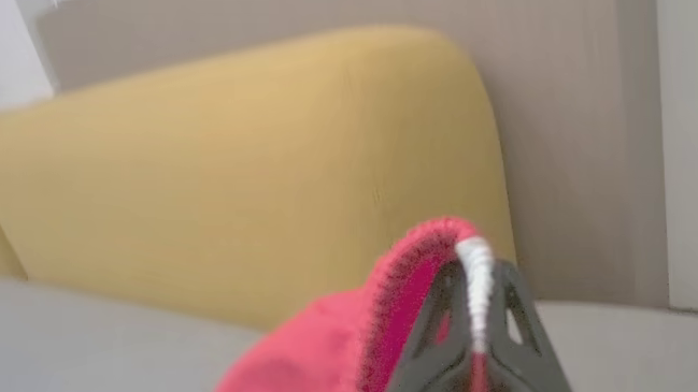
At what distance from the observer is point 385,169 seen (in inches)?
23.18

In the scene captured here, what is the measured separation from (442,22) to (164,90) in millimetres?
403

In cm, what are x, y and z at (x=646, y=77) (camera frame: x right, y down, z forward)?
(45.0, -18.6, 73.8)

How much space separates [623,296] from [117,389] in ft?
2.212

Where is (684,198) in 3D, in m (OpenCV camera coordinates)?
(0.602, -0.001, 0.848)

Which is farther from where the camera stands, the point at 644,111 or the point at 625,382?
the point at 644,111

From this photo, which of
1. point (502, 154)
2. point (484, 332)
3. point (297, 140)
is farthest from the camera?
point (502, 154)

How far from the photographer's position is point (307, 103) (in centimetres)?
60.6

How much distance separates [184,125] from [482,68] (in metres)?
0.414

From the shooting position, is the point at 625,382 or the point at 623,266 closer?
the point at 625,382

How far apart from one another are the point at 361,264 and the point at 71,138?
630mm

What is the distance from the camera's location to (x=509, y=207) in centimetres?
78.4

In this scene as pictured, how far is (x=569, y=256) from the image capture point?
2.529ft

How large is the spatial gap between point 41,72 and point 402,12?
1230 millimetres

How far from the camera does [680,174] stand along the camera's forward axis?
0.841 metres

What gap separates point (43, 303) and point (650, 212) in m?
1.021

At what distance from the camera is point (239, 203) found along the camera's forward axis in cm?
71.7

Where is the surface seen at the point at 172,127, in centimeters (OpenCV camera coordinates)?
(-22.7, -9.0, 77.6)

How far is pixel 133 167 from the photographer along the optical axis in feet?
2.841

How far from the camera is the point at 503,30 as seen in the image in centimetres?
72.8

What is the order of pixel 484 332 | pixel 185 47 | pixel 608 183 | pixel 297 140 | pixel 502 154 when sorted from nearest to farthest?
pixel 484 332
pixel 297 140
pixel 608 183
pixel 502 154
pixel 185 47

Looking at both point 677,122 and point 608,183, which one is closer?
point 608,183

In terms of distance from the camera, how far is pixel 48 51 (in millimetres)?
1626
